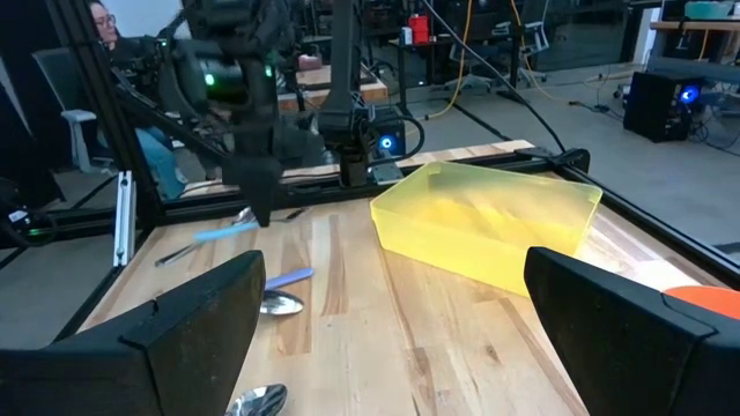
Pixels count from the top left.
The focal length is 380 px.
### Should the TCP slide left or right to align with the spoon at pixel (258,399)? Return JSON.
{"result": "left"}

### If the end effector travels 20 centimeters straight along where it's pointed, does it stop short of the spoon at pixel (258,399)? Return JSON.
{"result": false}

